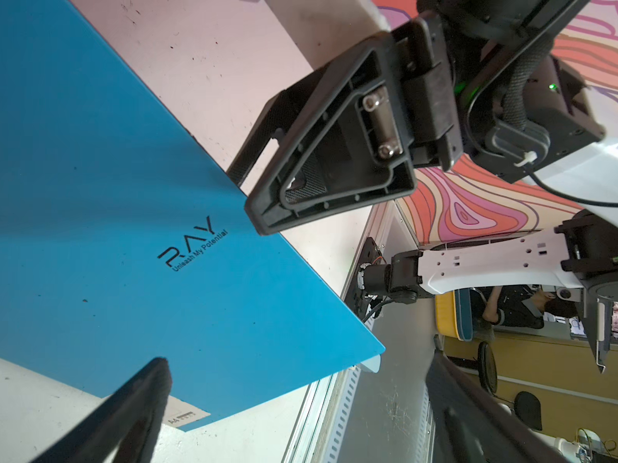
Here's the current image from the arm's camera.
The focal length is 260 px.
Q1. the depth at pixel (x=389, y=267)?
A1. 52.9 cm.

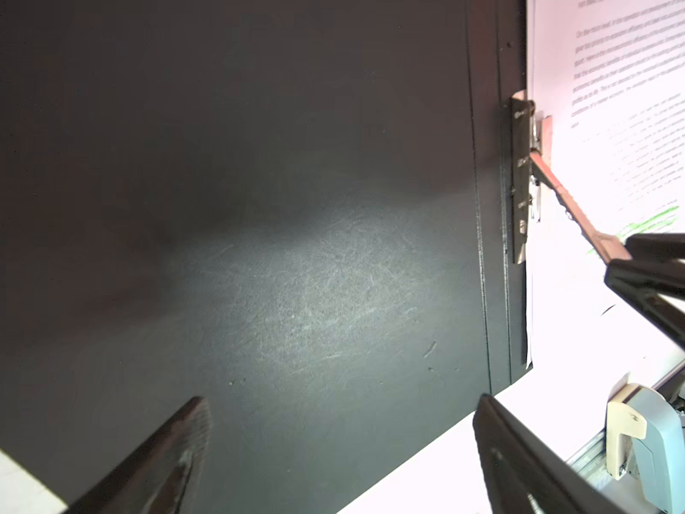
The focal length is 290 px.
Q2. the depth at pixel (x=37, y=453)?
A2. 11.0 cm.

